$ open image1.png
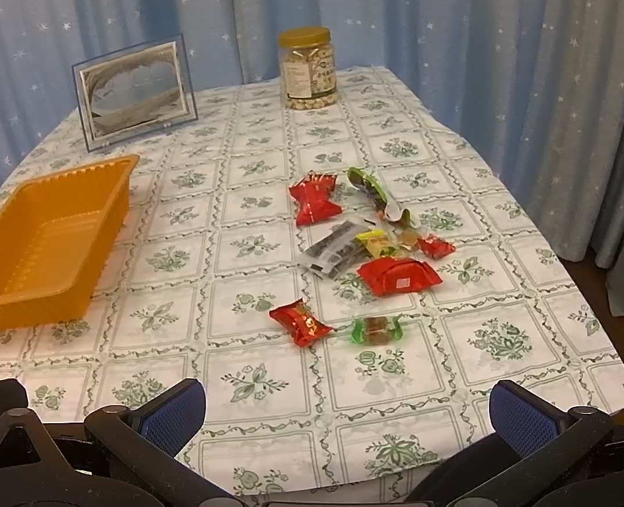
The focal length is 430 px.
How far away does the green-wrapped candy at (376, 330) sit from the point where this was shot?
Roughly 34.5 cm

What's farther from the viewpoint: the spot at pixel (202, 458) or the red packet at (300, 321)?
The red packet at (300, 321)

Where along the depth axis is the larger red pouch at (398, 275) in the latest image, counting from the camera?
Roughly 38.1 cm

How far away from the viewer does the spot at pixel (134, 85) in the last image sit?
Roughly 71.8 cm

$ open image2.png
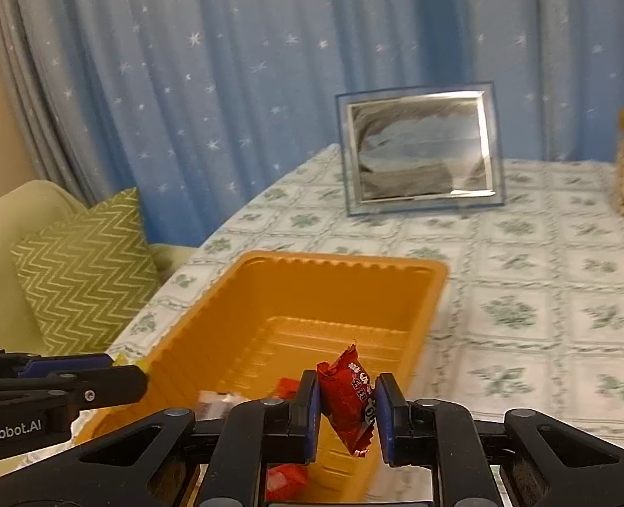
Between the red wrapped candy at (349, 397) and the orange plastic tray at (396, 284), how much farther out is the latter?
Roughly 26.2 cm

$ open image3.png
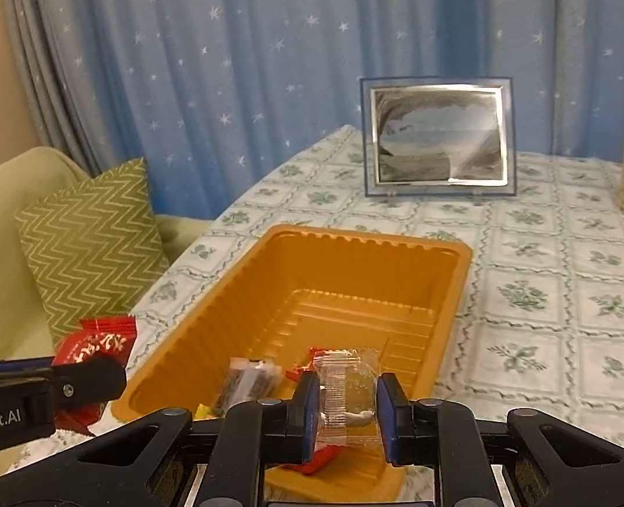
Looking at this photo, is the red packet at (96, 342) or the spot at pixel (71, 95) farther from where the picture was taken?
The spot at pixel (71, 95)

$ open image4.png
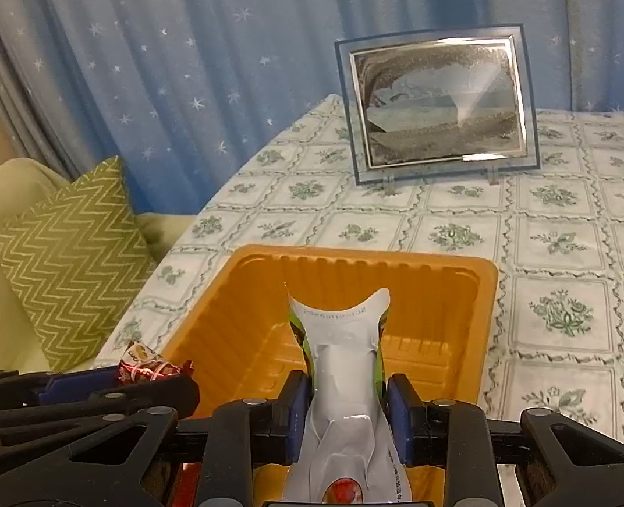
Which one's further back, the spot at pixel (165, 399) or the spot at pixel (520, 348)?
The spot at pixel (520, 348)

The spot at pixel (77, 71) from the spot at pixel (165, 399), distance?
Roughly 116.3 cm

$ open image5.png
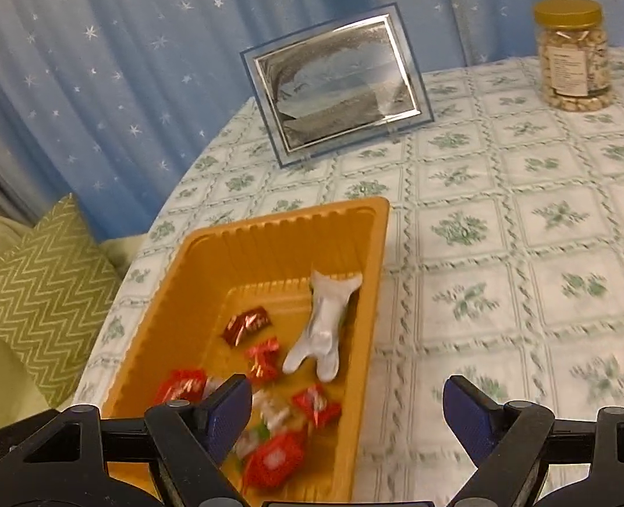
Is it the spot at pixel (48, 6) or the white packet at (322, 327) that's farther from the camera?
The spot at pixel (48, 6)

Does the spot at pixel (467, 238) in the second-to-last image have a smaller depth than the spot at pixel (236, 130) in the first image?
Yes

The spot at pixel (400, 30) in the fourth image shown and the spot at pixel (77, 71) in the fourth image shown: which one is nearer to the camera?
The spot at pixel (400, 30) in the fourth image shown

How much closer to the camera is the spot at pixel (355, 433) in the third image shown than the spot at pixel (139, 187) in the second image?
109.1 cm

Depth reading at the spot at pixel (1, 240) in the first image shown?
Roughly 48.0 cm

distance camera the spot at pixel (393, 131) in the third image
Roughly 59.4 cm

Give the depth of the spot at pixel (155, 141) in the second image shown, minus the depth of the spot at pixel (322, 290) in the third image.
67.0 cm

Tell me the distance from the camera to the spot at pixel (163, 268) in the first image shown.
Roughly 46.0 cm

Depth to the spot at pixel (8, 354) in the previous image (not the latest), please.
Roughly 94.4 cm

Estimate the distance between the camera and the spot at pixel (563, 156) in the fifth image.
Roughly 41.7 cm

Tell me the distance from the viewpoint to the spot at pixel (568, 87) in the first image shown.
Roughly 109.7 cm

